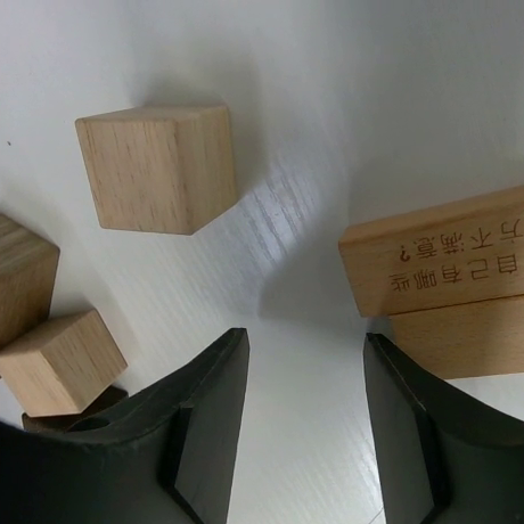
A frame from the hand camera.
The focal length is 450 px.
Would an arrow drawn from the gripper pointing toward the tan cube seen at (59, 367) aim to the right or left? left
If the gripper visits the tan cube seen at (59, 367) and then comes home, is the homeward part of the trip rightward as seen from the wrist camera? yes
